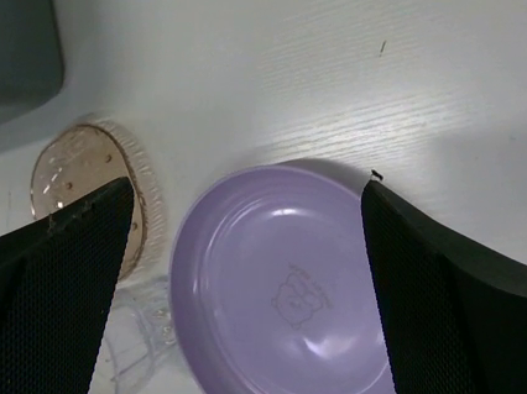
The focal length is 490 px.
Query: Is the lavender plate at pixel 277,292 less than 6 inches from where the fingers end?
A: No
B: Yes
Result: A: No
